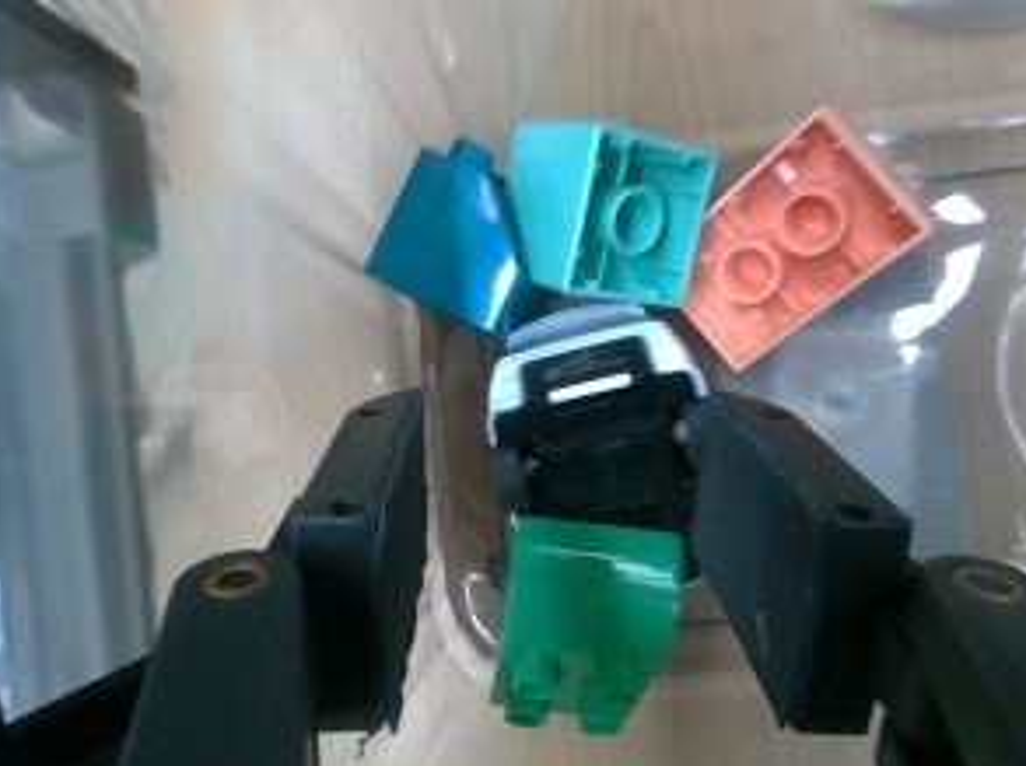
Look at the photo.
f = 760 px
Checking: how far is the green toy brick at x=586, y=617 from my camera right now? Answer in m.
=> Estimated at 0.139 meters.
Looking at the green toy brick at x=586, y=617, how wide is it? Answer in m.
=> About 0.031 meters, judging by the image.
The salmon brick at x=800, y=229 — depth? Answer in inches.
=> 6.3 inches.
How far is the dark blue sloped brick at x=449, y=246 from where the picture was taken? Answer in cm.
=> The depth is 15.2 centimeters.
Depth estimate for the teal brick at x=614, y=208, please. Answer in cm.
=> Close to 14.8 centimeters.
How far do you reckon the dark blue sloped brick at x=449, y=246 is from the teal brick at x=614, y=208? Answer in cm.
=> Best guess: 3.3 centimeters.
